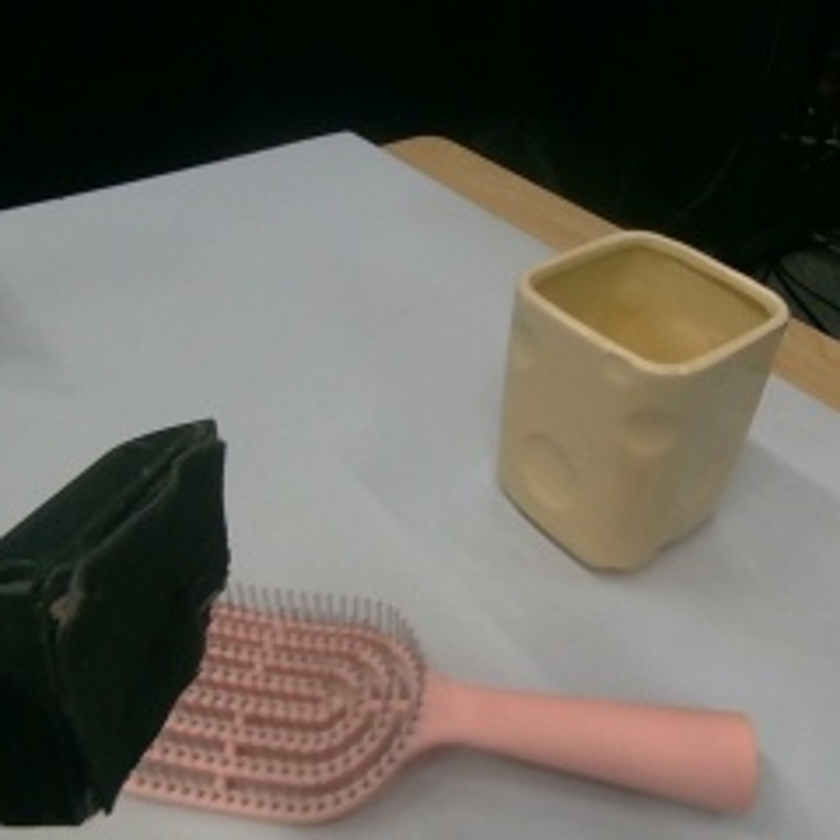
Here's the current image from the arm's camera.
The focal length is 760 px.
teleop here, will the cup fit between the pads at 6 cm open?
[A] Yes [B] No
B

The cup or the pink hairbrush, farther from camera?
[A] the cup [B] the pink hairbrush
A

